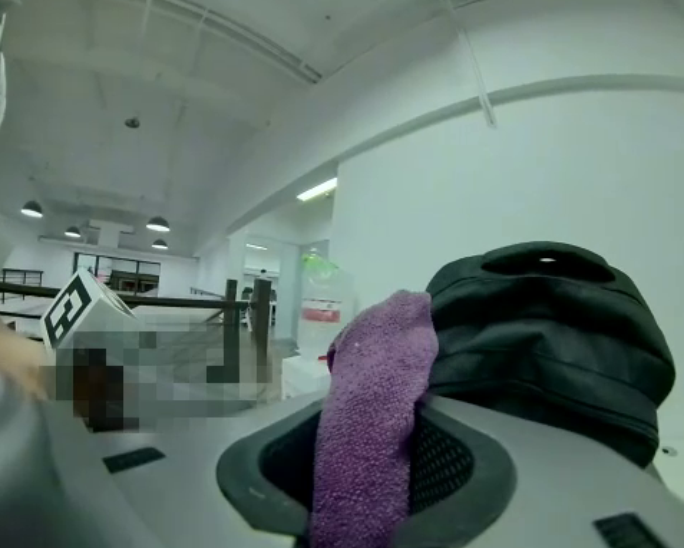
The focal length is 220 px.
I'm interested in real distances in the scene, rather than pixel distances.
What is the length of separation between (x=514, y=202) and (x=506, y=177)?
11.9 cm

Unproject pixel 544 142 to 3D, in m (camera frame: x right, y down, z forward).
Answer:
(0.771, -0.536, 0.559)

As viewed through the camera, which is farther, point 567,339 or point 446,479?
point 567,339

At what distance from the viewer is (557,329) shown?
13.3 centimetres

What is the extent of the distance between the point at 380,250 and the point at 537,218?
0.713 metres

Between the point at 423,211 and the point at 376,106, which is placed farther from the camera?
the point at 376,106

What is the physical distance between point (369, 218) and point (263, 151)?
232.0 centimetres

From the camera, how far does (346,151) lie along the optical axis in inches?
54.07

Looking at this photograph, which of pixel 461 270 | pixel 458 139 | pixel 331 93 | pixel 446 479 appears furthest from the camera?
pixel 331 93

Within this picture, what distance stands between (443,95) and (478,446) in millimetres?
1372

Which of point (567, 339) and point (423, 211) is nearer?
point (567, 339)

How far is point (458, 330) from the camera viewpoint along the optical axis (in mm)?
185

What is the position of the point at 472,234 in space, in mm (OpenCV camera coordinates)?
(514, -163, 759)

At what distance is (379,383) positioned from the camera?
71mm

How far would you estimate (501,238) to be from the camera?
0.674m

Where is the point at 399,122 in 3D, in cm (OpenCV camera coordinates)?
(30.3, -86.5, 106.2)

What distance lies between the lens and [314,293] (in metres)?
0.985

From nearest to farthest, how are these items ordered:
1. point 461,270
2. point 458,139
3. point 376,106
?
point 461,270, point 458,139, point 376,106

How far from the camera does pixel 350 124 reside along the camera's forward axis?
1.394m

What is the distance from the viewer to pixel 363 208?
1231mm

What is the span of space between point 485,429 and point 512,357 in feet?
0.464

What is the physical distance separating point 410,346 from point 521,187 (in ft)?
3.026

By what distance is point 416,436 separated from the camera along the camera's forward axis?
0.068 metres
